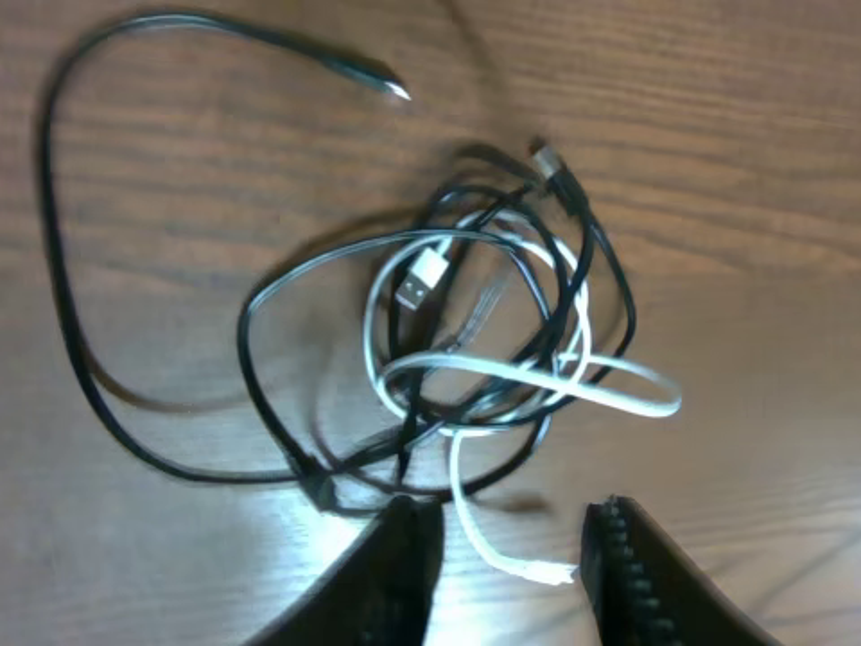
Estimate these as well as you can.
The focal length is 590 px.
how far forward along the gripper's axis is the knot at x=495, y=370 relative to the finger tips 16.4 cm.
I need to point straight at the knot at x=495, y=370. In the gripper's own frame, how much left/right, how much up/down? Left by 0.8 cm, down by 6.7 cm.
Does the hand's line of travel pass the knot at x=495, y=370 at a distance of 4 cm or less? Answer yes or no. No.
